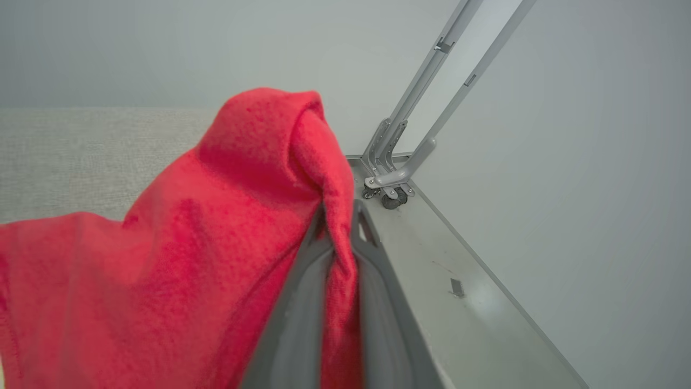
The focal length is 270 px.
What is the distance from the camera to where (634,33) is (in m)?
0.411
